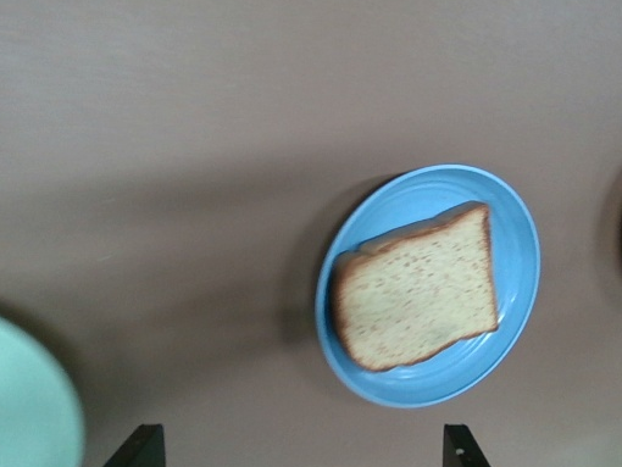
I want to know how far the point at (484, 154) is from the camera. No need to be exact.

378 mm

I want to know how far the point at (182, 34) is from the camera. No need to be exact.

291 mm

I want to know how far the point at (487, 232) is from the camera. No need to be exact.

367 mm

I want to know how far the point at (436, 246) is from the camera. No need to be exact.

353 mm

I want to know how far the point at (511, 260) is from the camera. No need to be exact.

394 mm

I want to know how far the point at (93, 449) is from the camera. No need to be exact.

328 mm

